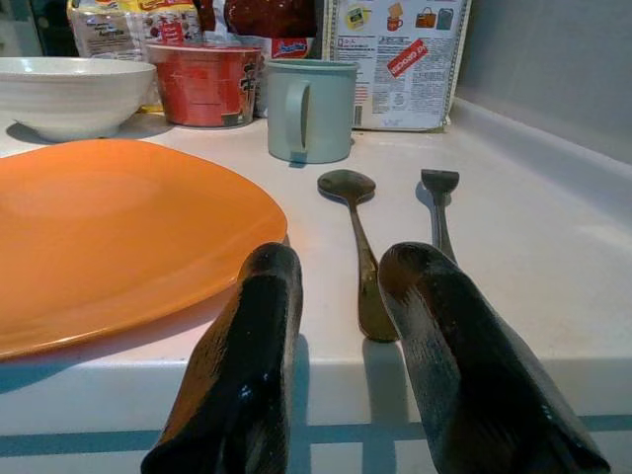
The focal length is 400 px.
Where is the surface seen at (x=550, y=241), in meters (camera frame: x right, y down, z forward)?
(0.142, 0.006, 0.239)

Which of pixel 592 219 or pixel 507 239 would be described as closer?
pixel 507 239

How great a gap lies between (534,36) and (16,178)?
0.447 metres

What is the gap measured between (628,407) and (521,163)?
0.253m

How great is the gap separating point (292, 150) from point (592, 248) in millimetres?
232

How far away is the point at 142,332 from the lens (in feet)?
0.482

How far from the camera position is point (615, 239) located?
0.245 metres

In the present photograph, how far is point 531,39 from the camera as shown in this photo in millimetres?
378

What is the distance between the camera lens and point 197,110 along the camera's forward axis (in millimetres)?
446

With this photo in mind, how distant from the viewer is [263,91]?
0.501 meters

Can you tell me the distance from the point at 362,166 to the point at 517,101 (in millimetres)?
183

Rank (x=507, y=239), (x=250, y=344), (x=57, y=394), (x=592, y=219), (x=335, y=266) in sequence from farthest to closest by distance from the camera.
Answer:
1. (x=592, y=219)
2. (x=507, y=239)
3. (x=335, y=266)
4. (x=57, y=394)
5. (x=250, y=344)

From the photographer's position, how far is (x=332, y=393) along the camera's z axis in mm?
149

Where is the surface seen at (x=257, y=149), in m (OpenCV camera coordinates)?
(-0.058, -0.081, 0.393)

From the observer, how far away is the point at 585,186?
0.296m

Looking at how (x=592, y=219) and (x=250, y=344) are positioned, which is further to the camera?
(x=592, y=219)

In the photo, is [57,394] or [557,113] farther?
[557,113]

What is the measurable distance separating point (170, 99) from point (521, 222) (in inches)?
15.07

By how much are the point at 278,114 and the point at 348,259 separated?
188 millimetres

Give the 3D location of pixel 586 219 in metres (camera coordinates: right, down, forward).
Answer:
(0.185, -0.008, 0.270)

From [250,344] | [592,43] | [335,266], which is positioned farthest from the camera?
[592,43]

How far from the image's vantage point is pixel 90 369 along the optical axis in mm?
130

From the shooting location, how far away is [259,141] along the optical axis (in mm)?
421
